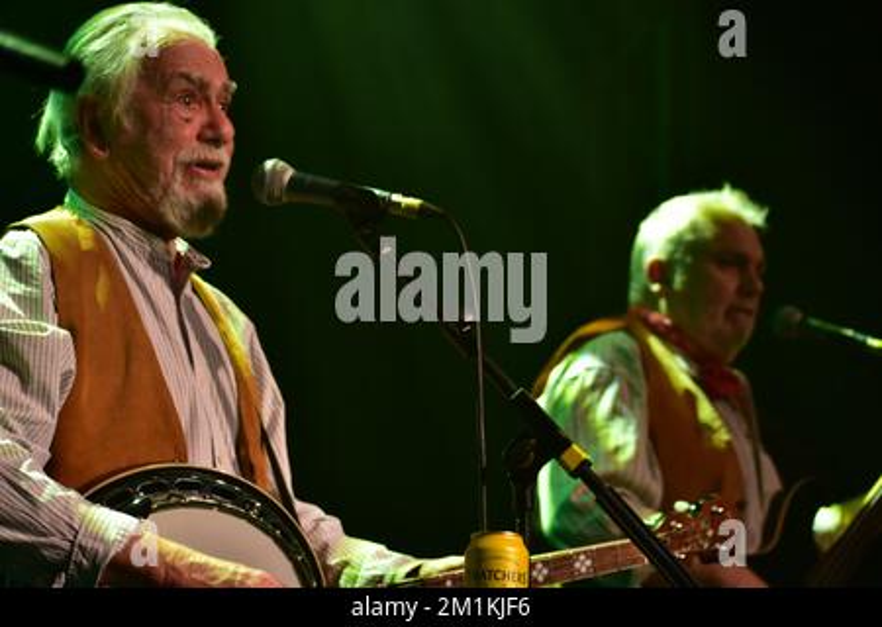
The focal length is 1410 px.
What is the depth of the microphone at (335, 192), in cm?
291.4
